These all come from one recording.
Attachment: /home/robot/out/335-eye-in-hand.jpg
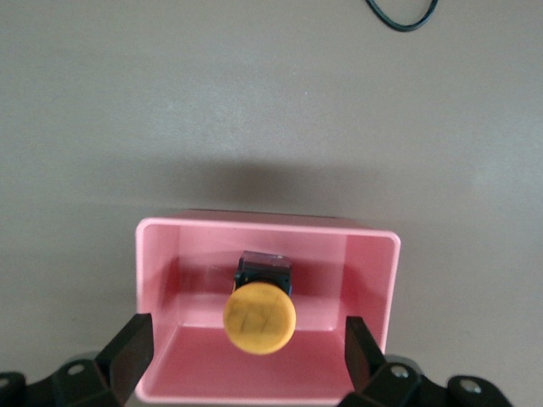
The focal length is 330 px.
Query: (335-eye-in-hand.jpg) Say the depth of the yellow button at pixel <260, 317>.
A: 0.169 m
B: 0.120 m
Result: A
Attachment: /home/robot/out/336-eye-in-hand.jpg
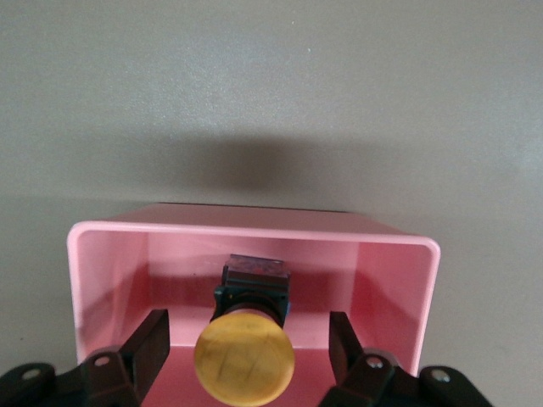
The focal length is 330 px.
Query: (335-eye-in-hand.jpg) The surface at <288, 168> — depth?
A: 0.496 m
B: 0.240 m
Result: B
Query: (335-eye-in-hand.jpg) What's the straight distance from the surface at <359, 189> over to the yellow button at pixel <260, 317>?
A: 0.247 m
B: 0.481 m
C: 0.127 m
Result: C
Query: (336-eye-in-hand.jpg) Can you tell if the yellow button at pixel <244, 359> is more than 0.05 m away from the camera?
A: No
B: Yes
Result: B
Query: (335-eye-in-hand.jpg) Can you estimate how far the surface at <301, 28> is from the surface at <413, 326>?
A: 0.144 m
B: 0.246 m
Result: B
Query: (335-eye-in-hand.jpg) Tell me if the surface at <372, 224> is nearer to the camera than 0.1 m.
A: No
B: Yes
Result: A
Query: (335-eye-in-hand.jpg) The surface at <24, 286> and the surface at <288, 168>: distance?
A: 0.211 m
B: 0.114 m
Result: A
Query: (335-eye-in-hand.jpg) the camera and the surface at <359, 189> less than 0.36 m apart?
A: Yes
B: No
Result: A
